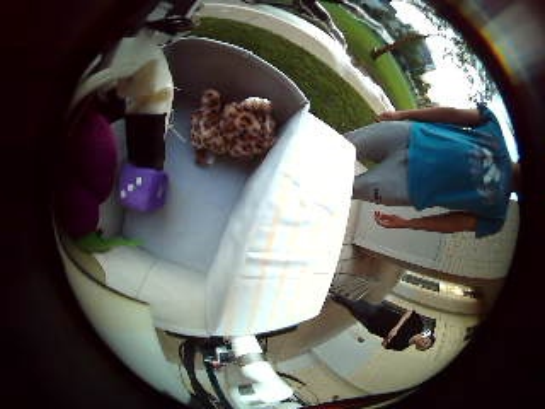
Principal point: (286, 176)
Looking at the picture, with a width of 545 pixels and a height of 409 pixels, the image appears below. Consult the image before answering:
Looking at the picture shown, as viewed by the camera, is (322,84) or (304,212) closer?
(304,212)

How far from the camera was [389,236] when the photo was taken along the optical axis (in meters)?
1.239

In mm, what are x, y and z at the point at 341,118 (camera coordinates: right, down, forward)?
(782, -947, 1519)

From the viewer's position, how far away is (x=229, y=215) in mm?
236

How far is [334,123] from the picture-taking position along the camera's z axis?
1.450 metres

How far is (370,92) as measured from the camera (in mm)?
2067

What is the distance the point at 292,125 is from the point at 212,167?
166mm

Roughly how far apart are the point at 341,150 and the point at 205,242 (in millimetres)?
469

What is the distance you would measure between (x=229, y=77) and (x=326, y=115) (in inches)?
61.47

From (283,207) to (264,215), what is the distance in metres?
0.050

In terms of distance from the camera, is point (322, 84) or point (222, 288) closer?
point (222, 288)

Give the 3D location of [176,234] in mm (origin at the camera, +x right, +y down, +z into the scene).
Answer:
(-201, 86, 186)

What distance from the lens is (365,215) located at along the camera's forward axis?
5.323ft

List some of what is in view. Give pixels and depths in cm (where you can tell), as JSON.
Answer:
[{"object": "leopard-spotted soft toy", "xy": [234, 126], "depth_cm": 14.9}, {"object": "pale grey fabric container", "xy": [281, 237], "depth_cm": 30.3}, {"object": "purple dice-like cube", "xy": [142, 188]}]

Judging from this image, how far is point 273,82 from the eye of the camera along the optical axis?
13.9cm

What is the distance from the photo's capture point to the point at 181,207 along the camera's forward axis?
19.4cm

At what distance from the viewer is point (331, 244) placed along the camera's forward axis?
1.281 feet

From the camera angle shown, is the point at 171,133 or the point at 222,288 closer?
the point at 222,288
